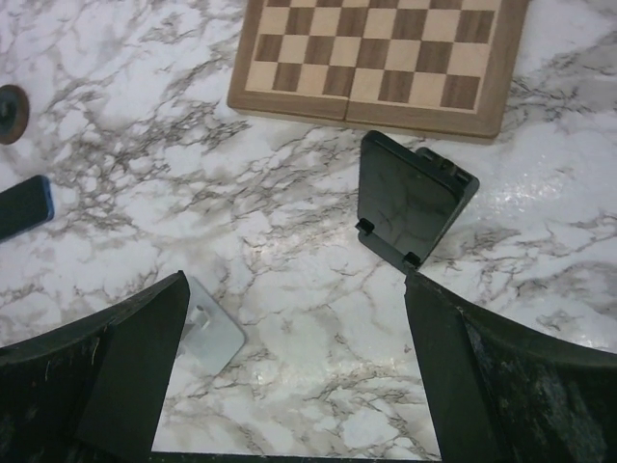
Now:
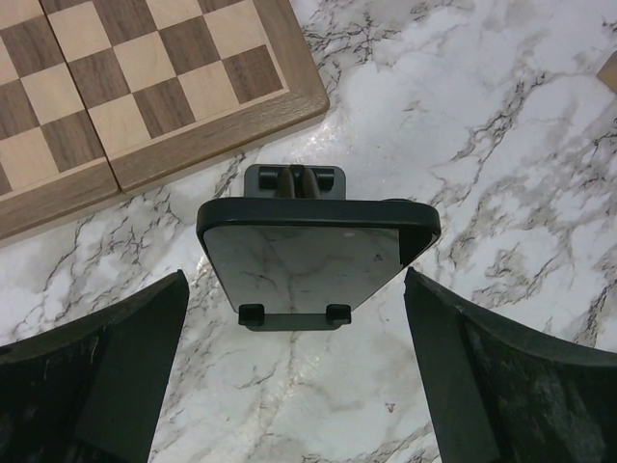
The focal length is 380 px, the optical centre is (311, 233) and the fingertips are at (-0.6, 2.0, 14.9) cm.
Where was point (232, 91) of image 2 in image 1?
[440, 96]
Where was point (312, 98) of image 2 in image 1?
[488, 126]
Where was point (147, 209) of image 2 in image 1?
[350, 139]
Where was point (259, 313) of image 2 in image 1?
[369, 229]
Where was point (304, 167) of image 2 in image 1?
[453, 165]
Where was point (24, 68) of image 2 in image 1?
[340, 32]
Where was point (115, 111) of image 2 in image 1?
[369, 75]
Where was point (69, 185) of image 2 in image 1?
[321, 103]
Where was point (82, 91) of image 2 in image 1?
[360, 57]
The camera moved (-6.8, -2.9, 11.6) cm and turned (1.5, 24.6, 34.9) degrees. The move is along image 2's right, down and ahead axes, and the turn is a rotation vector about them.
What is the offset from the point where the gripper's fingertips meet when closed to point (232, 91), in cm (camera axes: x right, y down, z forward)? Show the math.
In image 1: (440, 96)
Lens distortion: small
Corrected for the turn = (440, 96) rotated by (-1.5, -24.6, -34.9) degrees = (185, 107)
Parallax in x = 185 − 232 = -47 px
Pixels from centre = 185 − 311 = -126 px
Depth = (focal length × move right − pixels from centre × move ahead) ÷ parallax = (380 × (-6.8) − (-126) × 11.6) ÷ (-47) = (-2584 − (-1461.6)) ÷ (-47) = -1122.4 ÷ (-47) = 23.9 cm
Right of the camera = (x − centre x) × depth ÷ focal length = (232 − 311) × 23.9 ÷ 380 = -5.0 cm
Down from the camera = (y − centre y) × depth ÷ focal length = (91 − 233) × 23.9 ÷ 380 = -8.9 cm
Offset = (right, down, depth) − fingertips = (-5.0, -8.9, 23.9) − (-0.6, 2.0, 14.9) = (-4.4, -10.9, 9.0) cm
If I closed now, would that point be between the fingertips? no
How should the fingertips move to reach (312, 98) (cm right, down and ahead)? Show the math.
In image 1: (488, 126)
Lens distortion: small
Corrected for the turn = (488, 126) rotated by (-1.5, -24.6, -34.9) degrees = (241, 113)
Parallax in x = 241 − 312 = -71 px
Pixels from centre = 241 − 311 = -70 px
Depth = (focal length × move right − pixels from centre × move ahead) ÷ parallax = (380 × (-6.8) − (-70) × 11.6) ÷ (-71) = (-2584 − (-812)) ÷ (-71) = -1772 ÷ (-71) = 25.0 cm
Right of the camera = (x − centre x) × depth ÷ focal length = (312 − 311) × 25.0 ÷ 380 = 0.1 cm
Down from the camera = (y − centre y) × depth ÷ focal length = (98 − 233) × 25.0 ÷ 380 = -8.9 cm
Offset = (right, down, depth) − fingertips = (0.1, -8.9, 25.0) − (-0.6, 2.0, 14.9) = (0.7, -10.9, 10.1) cm
If I closed now, would that point be between the fingertips? no
